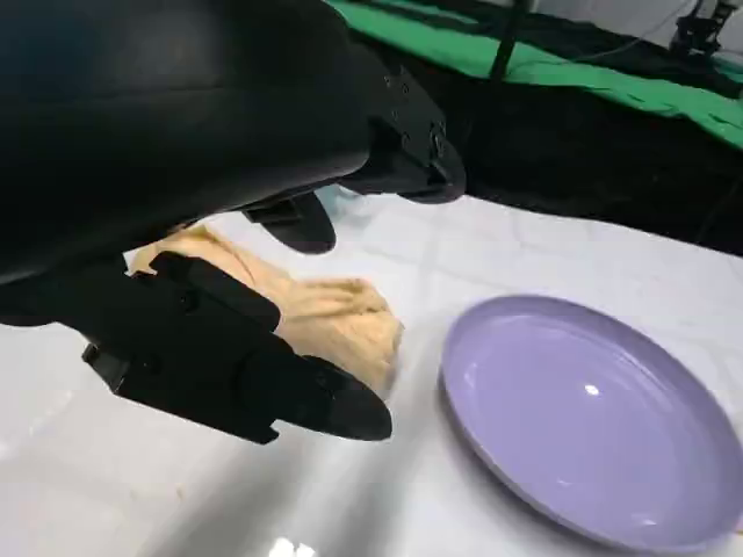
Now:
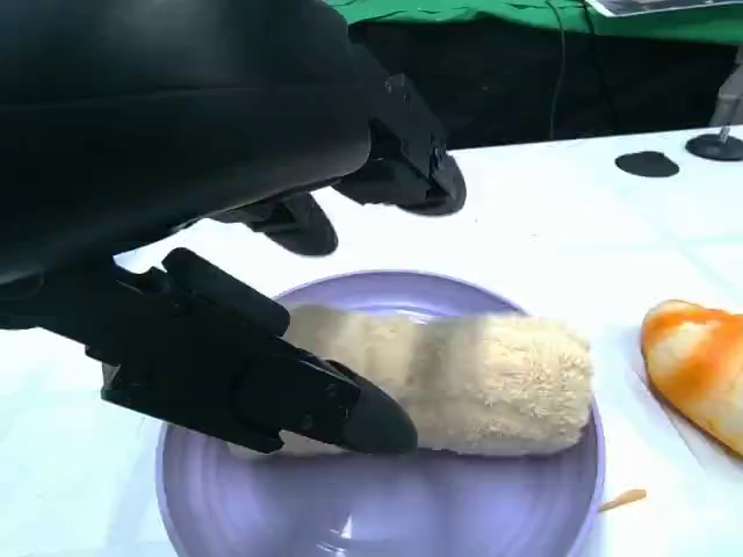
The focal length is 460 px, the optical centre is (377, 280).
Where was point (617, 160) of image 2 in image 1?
out of view
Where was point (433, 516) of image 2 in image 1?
[598, 487]
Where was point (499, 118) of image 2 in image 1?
[656, 209]
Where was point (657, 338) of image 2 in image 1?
out of view
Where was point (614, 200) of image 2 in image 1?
out of view
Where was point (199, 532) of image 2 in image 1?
[459, 429]
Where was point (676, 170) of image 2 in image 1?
out of view
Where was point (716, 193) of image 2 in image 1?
out of view
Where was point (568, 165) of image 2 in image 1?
[725, 278]
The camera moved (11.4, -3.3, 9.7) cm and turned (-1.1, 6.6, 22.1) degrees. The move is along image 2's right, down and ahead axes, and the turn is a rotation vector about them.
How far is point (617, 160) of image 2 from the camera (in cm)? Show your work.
In image 1: out of view, so can't triangulate
Estimated depth ≈ 46.3 cm
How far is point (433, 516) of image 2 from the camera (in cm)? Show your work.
In image 1: (598, 487)
Lens distortion: small
With the camera's turn undone = (598, 487) rotated by (1.1, -6.6, -22.1) degrees = (591, 383)
Parallax in x = 591 - 433 = 158 px
Pixels from centre = 591 - 377 = 214 px
Depth = (focal length × move right - pixels from centre × move ahead) / parallax = (460 × 11.4 - 214 × 9.7) / 158 = (5244 - 2075.8) / 158 = 3168.2 / 158 = 20.1 cm
